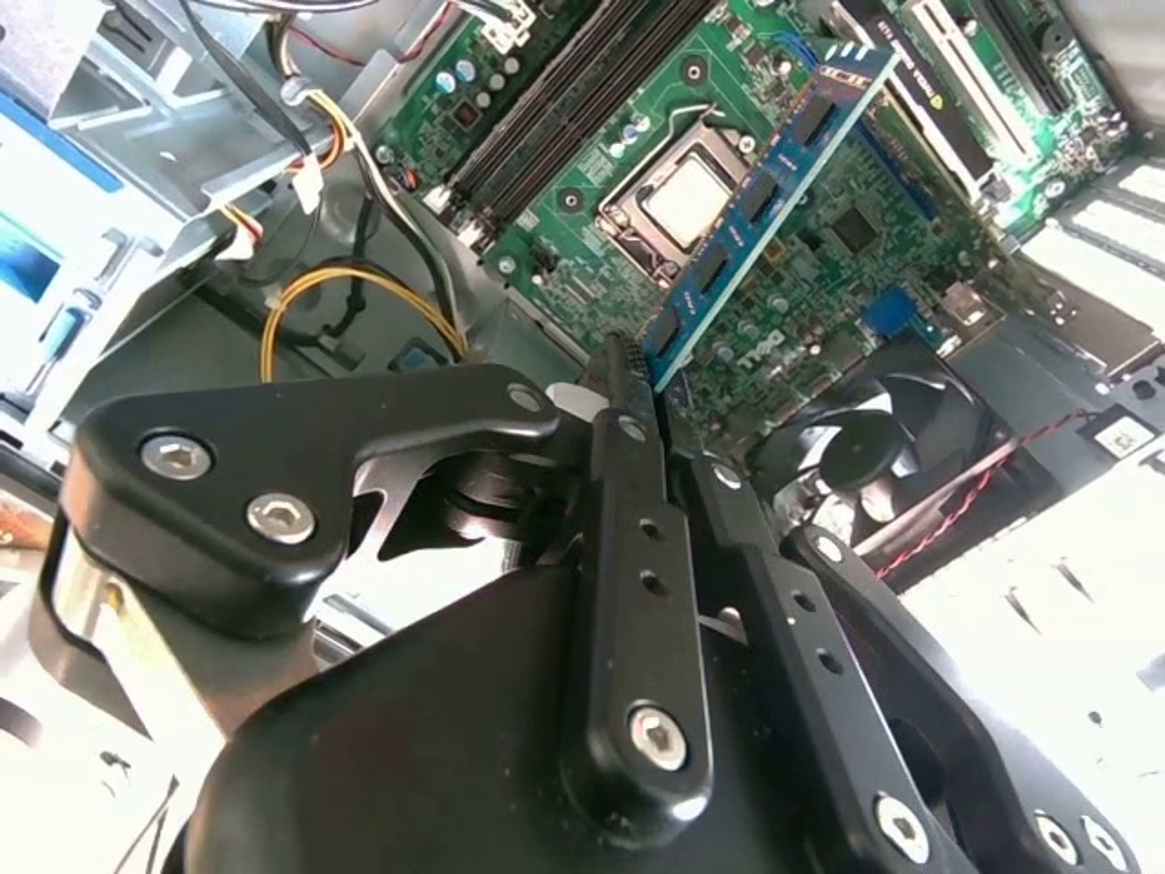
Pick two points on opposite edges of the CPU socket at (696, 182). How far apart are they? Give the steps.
Actual span ≈ 7.2 cm
Edges: (626, 253), (743, 135)
Apparent span = √((743 - 626)² + (253 - 135)²) = 166 px
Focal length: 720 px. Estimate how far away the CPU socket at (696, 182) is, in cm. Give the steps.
Depth = focal length × actual span / apparent span = 720 × 7.2 / 166 = 31.2 cm
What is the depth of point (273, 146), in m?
0.245
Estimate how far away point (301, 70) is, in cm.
31.2
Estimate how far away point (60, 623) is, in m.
0.083
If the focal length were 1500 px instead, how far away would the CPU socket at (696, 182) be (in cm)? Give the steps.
Depth = focal length × actual span / apparent span = 1500 × 7.2 / 166 = 65.1 cm
